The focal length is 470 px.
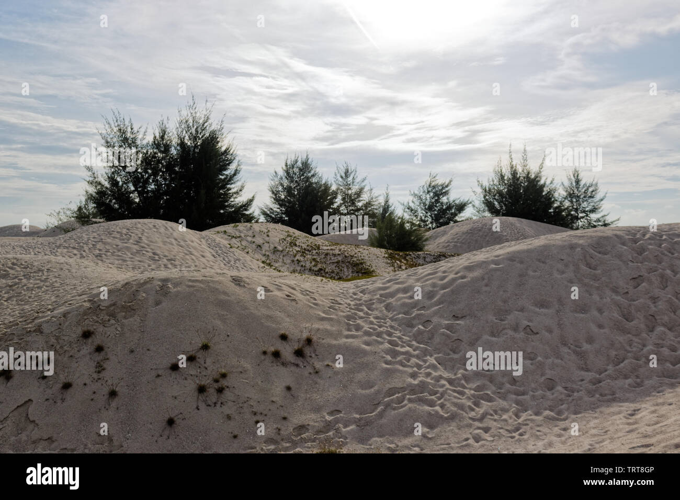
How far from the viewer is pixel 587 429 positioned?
6371 millimetres

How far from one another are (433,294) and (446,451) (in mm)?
4477

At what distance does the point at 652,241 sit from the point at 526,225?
1540cm

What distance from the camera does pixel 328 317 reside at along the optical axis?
9211 millimetres

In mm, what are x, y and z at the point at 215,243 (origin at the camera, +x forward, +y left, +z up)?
(16812, 4399, 213)

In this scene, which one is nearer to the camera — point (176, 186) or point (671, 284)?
point (671, 284)

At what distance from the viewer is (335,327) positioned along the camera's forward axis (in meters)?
8.92

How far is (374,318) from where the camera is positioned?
31.4 ft

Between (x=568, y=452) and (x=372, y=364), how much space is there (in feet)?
10.5

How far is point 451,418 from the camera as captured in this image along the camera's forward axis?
679 cm

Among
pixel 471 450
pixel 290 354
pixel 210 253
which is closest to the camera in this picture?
pixel 471 450

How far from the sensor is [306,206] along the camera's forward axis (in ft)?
109

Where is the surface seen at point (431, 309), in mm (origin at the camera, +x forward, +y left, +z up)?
(9672, -1859, -1220)

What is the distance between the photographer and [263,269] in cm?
1658

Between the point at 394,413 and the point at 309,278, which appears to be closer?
the point at 394,413

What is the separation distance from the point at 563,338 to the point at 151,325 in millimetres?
7194

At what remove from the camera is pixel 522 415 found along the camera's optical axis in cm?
693

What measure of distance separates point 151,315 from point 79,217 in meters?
21.6

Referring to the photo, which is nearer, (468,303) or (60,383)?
(60,383)

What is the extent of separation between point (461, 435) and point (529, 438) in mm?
894

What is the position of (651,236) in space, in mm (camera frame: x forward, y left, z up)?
(11195, -7345, 315)

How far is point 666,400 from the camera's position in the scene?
22.6 feet

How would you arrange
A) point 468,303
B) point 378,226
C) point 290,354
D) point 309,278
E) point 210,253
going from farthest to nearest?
point 378,226, point 210,253, point 309,278, point 468,303, point 290,354
